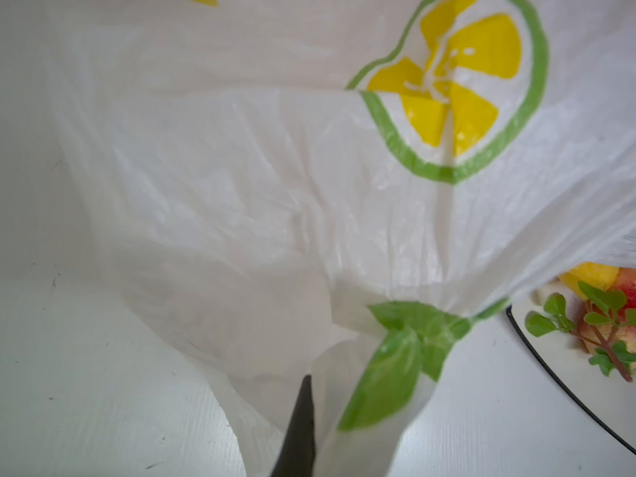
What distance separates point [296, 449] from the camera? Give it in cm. Roughly 6.2 cm.
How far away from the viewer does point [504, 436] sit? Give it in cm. 27.5 cm.
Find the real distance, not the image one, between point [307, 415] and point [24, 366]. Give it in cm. I get 24.8 cm.
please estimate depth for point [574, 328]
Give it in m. It's about 0.294 m away.
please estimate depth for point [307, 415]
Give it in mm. It's roughly 71 mm from the lens.
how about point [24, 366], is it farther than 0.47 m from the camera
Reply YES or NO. NO
